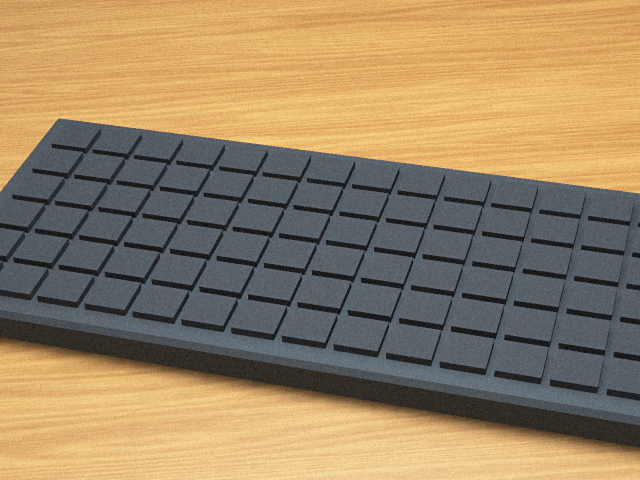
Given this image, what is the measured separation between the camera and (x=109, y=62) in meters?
0.691

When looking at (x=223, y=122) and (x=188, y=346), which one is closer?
(x=188, y=346)

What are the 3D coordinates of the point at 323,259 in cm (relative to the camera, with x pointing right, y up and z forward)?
(0.1, -0.7, 53.4)

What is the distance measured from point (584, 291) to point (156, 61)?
27.1 centimetres

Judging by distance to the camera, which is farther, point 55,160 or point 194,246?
point 55,160

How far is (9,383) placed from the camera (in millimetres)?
511

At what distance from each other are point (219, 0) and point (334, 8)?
61 mm

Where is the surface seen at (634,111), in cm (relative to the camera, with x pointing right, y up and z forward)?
(14.2, 5.8, 63.8)

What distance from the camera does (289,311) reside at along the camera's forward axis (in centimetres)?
51.5

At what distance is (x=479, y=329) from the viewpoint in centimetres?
49.9

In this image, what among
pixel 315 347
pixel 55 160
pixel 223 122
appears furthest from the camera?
pixel 223 122

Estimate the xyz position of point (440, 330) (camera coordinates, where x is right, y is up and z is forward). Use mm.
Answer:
(42, -32, 499)

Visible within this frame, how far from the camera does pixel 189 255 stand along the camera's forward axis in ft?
1.780

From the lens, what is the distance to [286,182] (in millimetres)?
575

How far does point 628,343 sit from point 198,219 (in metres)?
0.174

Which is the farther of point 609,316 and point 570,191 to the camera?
point 570,191

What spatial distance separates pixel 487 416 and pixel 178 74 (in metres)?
0.272

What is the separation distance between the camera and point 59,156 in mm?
597

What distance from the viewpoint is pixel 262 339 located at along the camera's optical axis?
50.4cm

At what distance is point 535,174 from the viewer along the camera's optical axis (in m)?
0.602

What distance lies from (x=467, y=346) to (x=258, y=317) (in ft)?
0.249

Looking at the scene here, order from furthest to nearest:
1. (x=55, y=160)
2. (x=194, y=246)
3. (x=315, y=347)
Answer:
1. (x=55, y=160)
2. (x=194, y=246)
3. (x=315, y=347)

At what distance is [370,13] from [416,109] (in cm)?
9.4
